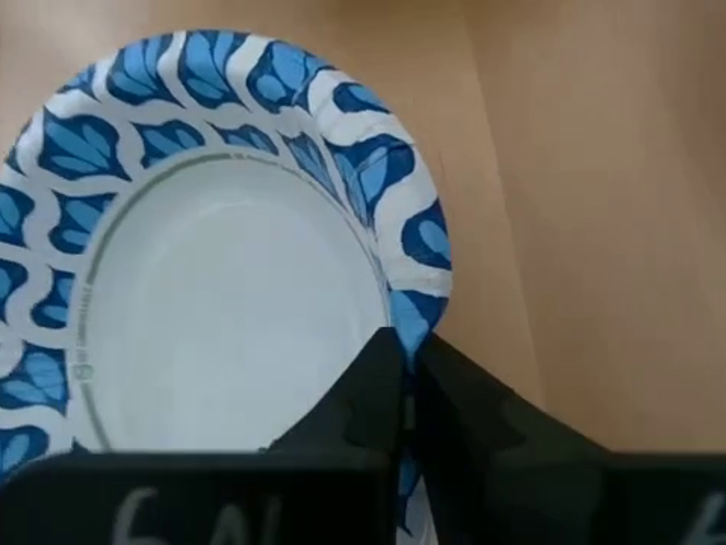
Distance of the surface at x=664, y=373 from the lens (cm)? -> approximately 13.5 cm
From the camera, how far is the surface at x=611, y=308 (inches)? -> approximately 5.6 in
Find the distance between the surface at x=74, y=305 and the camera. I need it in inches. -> approximately 6.7 in
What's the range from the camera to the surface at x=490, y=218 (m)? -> approximately 0.159 m
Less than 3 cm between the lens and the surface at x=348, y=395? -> no
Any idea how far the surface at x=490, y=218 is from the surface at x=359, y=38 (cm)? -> approximately 9.1 cm
